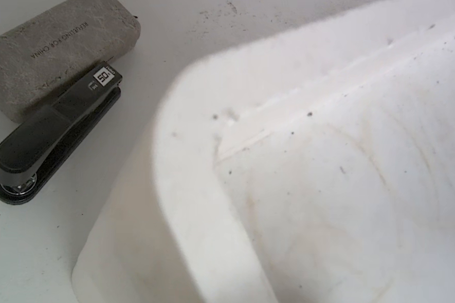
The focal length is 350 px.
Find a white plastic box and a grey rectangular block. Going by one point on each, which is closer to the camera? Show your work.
White plastic box: pixel (377, 189), depth ≈ 13.6 cm
Grey rectangular block: pixel (24, 67), depth ≈ 31.0 cm
Comparison: 13.6 < 31.0
Closer to the camera: white plastic box
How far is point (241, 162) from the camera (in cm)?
11.4
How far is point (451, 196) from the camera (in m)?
0.15
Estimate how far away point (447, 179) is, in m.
0.16
